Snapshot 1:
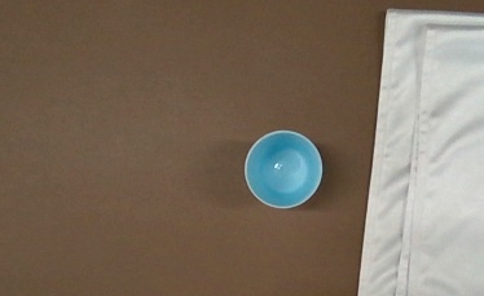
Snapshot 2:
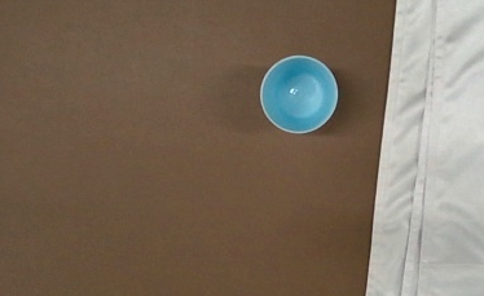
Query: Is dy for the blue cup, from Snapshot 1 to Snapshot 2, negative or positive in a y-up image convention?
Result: positive
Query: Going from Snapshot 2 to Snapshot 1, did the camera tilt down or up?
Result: up
